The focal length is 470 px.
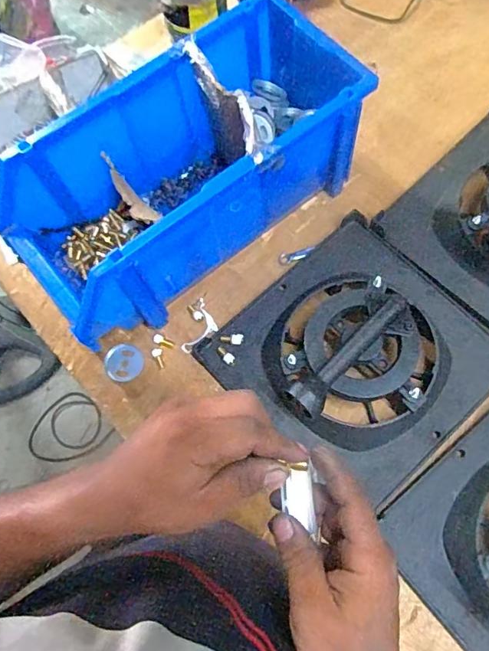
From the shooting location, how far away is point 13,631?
0.213 meters

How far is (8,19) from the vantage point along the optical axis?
155.8 cm

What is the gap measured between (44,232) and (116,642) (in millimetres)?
542

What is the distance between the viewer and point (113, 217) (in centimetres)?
68.3

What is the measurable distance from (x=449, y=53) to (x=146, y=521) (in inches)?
33.89

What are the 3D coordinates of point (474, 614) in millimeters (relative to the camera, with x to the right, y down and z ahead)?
(253, 319, 473)

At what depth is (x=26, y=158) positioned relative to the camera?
0.562 metres

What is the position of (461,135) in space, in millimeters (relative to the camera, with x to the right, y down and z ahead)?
(334, -285, 718)

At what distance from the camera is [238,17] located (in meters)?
0.609

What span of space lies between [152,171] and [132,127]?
0.077m

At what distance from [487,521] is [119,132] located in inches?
25.64

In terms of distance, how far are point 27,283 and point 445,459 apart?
0.611 m

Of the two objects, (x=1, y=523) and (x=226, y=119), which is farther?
(x=226, y=119)

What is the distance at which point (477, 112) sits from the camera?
0.726m

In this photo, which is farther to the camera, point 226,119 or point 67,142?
point 226,119

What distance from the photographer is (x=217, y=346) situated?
606 millimetres

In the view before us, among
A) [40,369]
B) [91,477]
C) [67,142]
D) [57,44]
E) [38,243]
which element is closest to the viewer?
[91,477]

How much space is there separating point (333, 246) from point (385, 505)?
34.5 cm

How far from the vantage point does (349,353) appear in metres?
0.508

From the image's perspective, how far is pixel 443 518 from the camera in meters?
0.511

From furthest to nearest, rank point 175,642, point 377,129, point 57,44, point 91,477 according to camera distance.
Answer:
point 57,44, point 377,129, point 91,477, point 175,642

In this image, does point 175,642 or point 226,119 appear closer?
point 175,642

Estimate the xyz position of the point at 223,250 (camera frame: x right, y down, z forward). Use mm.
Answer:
(-26, -97, 648)
